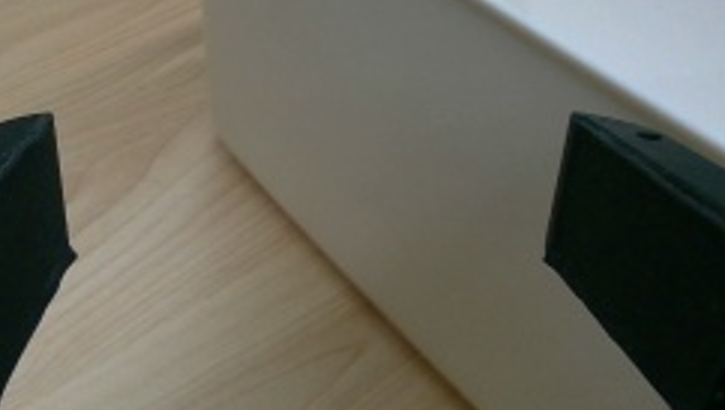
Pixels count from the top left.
The z-distance from the camera to the spot at pixel column 151, row 73 is 31.2 centimetres.
Between the spot at pixel column 316, row 151 and the spot at pixel column 600, row 178, the one more in the foreground is the spot at pixel column 600, row 178.
In this image, the depth of the spot at pixel column 699, row 351 is roughly 8.0 centimetres.
The z-distance from the camera to the spot at pixel column 366, row 312 is 25.2 centimetres.
The camera depth at the spot at pixel column 52, row 357 is 22.0 centimetres.
The spot at pixel column 178, row 40 has a depth from the camera of 33.1 centimetres.
